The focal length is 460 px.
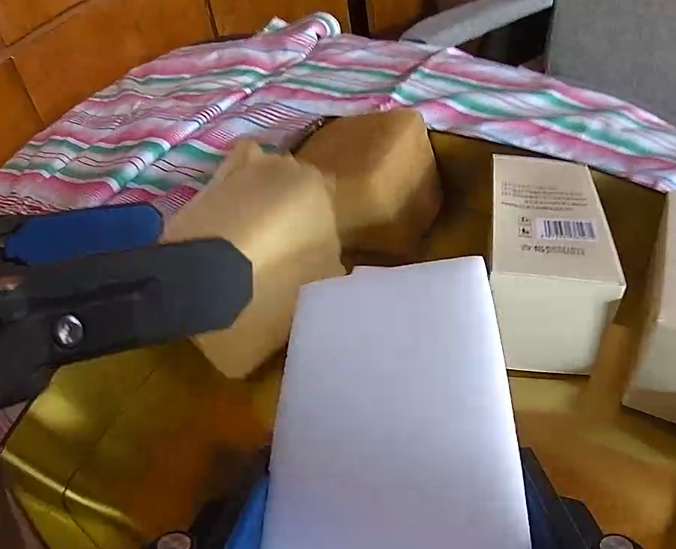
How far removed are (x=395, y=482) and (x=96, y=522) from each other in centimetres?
17.6

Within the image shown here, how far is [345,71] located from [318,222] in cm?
33.1

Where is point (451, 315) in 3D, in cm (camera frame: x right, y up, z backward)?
(3.0, -1.0, -11.7)

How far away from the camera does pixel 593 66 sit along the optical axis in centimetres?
74.9

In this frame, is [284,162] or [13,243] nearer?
[13,243]

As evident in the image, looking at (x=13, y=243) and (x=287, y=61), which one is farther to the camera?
(x=287, y=61)

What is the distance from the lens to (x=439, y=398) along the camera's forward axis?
0.100m

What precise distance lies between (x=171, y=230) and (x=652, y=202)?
0.228 meters

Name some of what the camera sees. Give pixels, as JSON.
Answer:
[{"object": "gold mirror-like tray", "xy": [112, 420]}, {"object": "tan sponge", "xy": [261, 263]}]

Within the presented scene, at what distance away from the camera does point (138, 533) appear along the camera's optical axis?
0.172 metres

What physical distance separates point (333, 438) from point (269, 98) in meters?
0.406

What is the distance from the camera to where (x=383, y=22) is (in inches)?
43.24

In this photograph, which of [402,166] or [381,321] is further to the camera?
[402,166]

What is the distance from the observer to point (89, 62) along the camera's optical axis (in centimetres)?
66.1

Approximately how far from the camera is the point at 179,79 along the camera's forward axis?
22.21 inches

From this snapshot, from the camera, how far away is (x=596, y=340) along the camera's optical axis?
0.505 feet

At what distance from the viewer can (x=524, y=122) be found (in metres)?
0.330

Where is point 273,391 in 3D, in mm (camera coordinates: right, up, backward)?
(-31, -55, -211)
